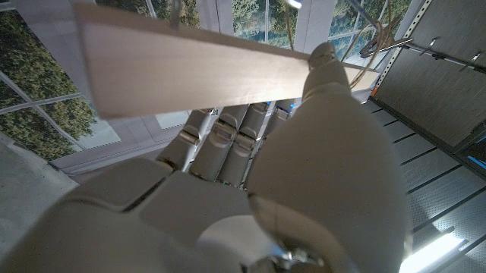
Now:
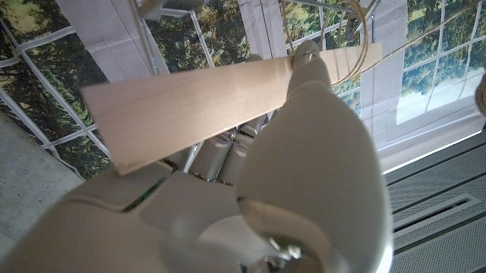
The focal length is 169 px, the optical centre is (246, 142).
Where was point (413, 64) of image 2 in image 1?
[335, 34]
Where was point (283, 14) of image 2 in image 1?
out of view
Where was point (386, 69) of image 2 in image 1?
[315, 33]
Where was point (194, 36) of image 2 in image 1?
out of view
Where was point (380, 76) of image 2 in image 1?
[310, 38]
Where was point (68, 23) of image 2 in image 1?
out of view
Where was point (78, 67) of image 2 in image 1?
out of view
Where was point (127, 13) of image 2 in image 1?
out of view
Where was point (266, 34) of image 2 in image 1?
out of view
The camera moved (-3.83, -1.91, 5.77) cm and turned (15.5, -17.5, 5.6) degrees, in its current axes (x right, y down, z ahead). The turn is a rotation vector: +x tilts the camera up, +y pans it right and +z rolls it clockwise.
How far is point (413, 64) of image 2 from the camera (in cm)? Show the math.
Match in image 1: (335, 34)
Lens distortion: small, but non-square pixels can throw off triangulation
Depth by eye ≈ 57.5 cm
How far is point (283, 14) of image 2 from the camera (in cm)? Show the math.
Match in image 1: out of view, so can't triangulate
Depth by eye ≈ 44.9 cm
